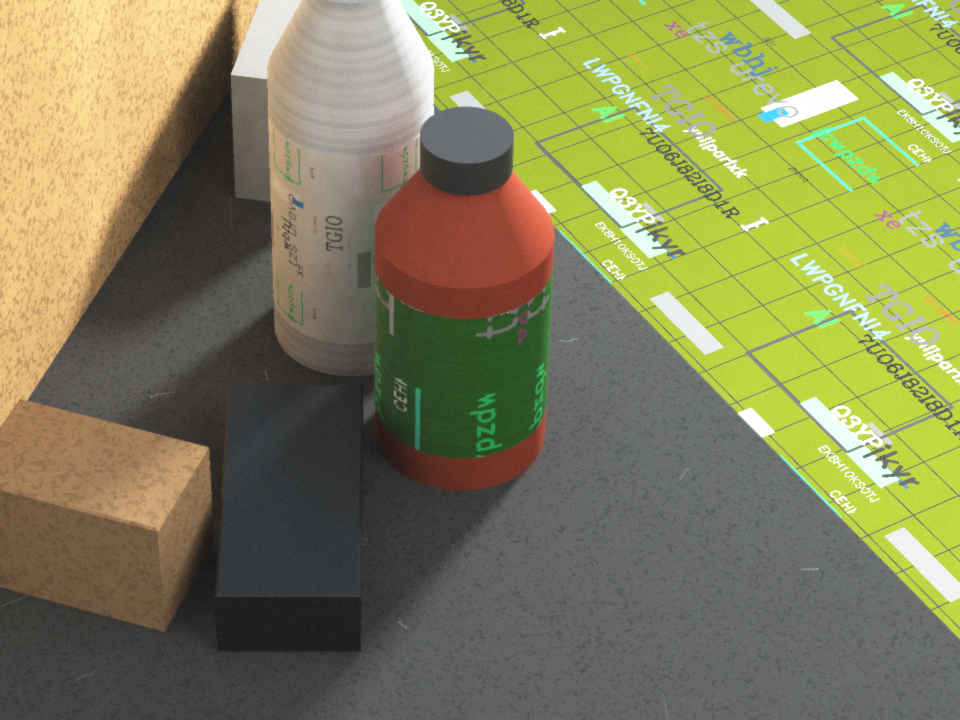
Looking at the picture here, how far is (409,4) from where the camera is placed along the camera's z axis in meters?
2.370

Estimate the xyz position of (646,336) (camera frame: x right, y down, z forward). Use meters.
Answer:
(0.060, -0.008, 1.104)

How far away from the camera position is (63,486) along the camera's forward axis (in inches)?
38.25

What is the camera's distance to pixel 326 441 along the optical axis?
1.020 meters

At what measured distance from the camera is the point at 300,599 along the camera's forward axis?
96.7cm

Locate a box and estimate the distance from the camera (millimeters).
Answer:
(101, 514), 963 millimeters

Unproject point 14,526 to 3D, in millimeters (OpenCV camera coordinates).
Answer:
(-149, 53, 980)

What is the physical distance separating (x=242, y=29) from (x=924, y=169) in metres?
1.102

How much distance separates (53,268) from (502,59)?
1278 mm

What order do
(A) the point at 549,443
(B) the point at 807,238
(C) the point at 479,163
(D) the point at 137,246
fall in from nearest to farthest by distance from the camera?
(C) the point at 479,163 < (A) the point at 549,443 < (D) the point at 137,246 < (B) the point at 807,238

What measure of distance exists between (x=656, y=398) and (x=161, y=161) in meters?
0.214

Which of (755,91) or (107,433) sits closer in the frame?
(107,433)

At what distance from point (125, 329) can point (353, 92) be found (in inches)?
5.84

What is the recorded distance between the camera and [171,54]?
1135 mm

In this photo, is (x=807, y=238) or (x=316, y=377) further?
(x=807, y=238)

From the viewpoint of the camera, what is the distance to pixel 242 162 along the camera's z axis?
1147 millimetres

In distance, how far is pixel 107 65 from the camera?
3.523 feet

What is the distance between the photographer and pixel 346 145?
3.335 feet
